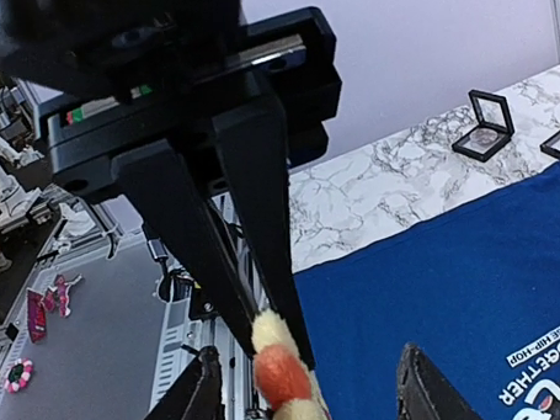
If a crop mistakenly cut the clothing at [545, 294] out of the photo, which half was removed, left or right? right
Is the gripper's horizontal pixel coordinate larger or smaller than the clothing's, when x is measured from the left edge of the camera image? smaller
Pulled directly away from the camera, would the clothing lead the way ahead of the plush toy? yes
